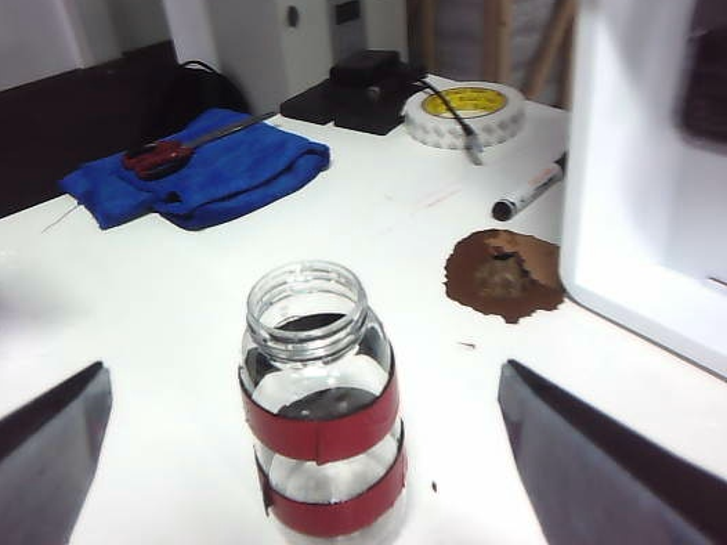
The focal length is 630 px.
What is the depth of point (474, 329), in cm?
39.5
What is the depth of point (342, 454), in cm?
23.3
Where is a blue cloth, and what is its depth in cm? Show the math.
Location: (255, 165)
Edge pixels: (86, 206), (328, 154)
Span in pixels = √((328 − 86)² + (206 − 154)²) = 248 px
Real span ≈ 23.7 cm
Distance = focal length × real span / span in pixels = 630 × 23.7 / 248 = 60.2 cm
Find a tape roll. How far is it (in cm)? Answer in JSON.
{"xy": [492, 108], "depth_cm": 64.1}
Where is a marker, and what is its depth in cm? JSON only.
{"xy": [520, 198], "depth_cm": 50.1}
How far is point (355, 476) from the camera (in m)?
0.244
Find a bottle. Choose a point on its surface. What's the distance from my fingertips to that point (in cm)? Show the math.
Where the fingertips would meet: at (233, 456), depth ≈ 9.6 cm
Bottle: at (317, 371), depth ≈ 22.6 cm
Ahead = object depth − fingertip depth = 22.6 − 9.6 = 13.0 cm
Right of the fingertips ≈ 1.8 cm
Down from the fingertips ≈ 2.0 cm
Distance = √(ahead² + right² + down²) = √(13.0² + 1.8² + 2.0²) = 13.3 cm
